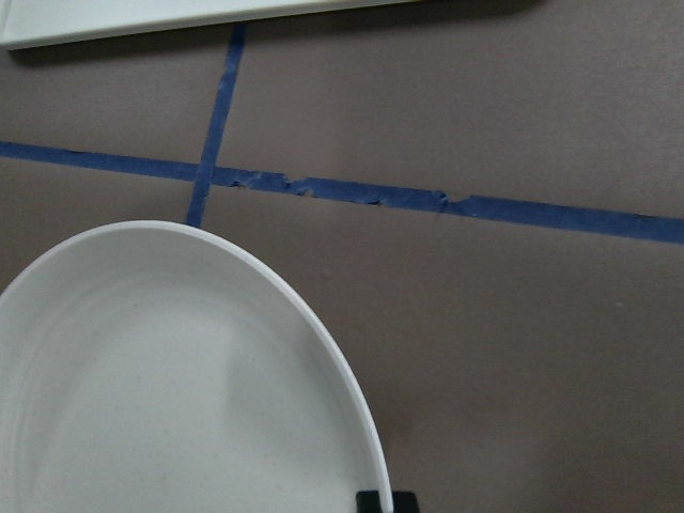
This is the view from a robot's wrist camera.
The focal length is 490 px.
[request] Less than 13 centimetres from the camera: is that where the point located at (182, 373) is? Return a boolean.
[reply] false
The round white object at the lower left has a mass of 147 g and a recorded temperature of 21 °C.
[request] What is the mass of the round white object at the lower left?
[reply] 147 g
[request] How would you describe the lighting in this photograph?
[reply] Rather dim and muted.
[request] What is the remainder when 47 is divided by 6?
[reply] The remainder is 5.
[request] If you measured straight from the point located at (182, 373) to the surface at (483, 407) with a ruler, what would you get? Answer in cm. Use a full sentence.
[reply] The distance of the point located at (182, 373) from the surface at (483, 407) is about 12.3 centimetres.
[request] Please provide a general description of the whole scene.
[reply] A round white dish or bowl occupies the lower left of the view, resting on a brownish surface. Two strips of blue tape cross on that surface, and the edge of another white object is visible at the top. A small dark part, probably belonging to the gripper, appears at the bottom edge.
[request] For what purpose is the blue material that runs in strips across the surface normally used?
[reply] Adhesive tape of this kind is normally used to mask or mark out areas on a surface.
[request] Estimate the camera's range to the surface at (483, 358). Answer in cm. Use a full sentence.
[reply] The camera is separated from the surface at (483, 358) by 20.0 centimetres.
